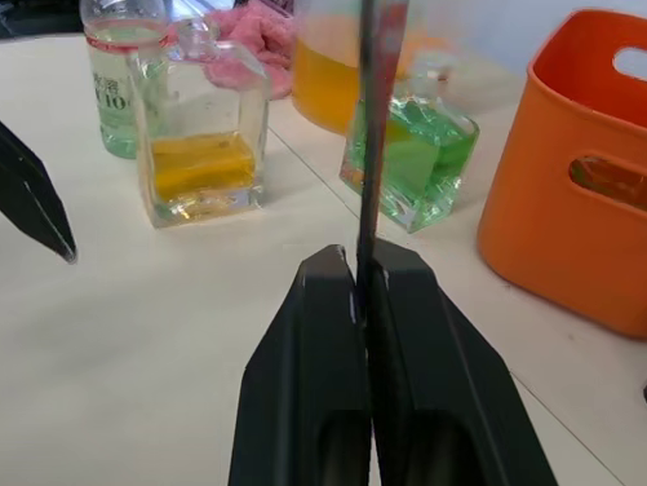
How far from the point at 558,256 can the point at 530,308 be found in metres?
0.046

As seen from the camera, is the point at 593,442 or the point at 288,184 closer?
the point at 593,442

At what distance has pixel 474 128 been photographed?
0.380 metres

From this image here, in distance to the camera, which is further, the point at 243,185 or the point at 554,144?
the point at 243,185

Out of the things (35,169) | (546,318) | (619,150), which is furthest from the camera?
(546,318)

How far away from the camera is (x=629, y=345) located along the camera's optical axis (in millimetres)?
351

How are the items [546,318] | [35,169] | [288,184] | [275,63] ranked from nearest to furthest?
[35,169] → [546,318] → [288,184] → [275,63]

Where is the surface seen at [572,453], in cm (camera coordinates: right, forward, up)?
(13.6, 28.6, -11.5)

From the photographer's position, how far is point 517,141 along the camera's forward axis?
0.323 meters

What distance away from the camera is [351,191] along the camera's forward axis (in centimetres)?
43.7

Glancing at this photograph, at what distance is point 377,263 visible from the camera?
8.0 centimetres

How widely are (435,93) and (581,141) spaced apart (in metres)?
0.120

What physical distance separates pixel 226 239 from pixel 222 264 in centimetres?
2.6

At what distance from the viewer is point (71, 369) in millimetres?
271

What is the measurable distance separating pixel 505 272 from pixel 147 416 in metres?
0.257

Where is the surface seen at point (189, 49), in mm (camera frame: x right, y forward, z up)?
(-86, 313, 123)

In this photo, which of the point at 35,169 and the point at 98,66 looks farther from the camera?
the point at 98,66

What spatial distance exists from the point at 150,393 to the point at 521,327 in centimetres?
24.0

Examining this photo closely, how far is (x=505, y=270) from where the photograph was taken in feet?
1.215

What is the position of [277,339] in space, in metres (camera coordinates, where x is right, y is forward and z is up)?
(-0.007, 0.072, -0.013)

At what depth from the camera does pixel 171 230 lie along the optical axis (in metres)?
0.367

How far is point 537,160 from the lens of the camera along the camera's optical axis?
31.1 centimetres

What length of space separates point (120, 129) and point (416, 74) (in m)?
0.243
